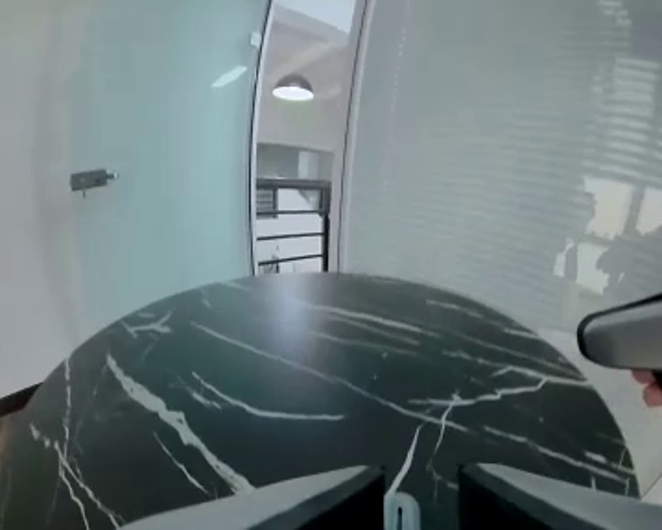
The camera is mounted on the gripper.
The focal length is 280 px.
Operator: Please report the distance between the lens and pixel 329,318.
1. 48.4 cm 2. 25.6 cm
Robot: 1
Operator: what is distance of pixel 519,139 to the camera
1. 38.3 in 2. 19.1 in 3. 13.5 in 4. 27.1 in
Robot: 2
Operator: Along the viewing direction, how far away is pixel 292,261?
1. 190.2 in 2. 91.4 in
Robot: 2
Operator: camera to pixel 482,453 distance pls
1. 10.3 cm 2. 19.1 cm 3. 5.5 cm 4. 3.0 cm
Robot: 2
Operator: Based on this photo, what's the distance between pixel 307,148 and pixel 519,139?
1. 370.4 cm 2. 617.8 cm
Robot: 1
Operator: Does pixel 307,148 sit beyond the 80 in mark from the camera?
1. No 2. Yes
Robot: 2
